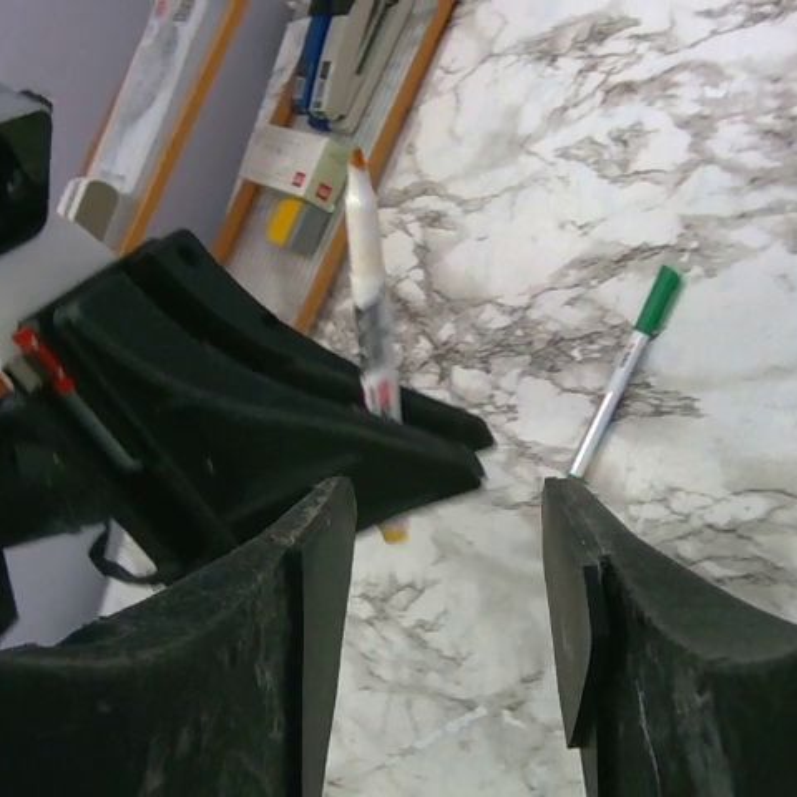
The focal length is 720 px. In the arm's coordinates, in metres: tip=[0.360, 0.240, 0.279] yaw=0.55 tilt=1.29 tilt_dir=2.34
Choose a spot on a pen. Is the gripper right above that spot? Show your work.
Pen: at (651, 319)
Where the gripper would land: (792, 583)
Gap right in the picture ≈ -0.052 m
Gap up in the picture ≈ 0.153 m
Picture right, in the arm's axes = (cos(yaw), sin(yaw)) = (cos(0.55), sin(0.55)) = (0.853, 0.523)
Picture up, in the arm's axes = (-sin(yaw), cos(yaw)) = (-0.523, 0.853)
Move = gap right * picture right + gap up * picture up = -0.052 * (0.853, 0.523) + 0.153 * (-0.523, 0.853) = (-0.124, 0.103) m
Goal = tip + move = (0.360, 0.240) + (-0.124, 0.103) = (0.236, 0.343) m
Length of the move = sqrt((-0.124)^2 + 0.103^2) = 0.161 m
Lined up (within 0.02 m)? 0.161 >= 0.02, so no
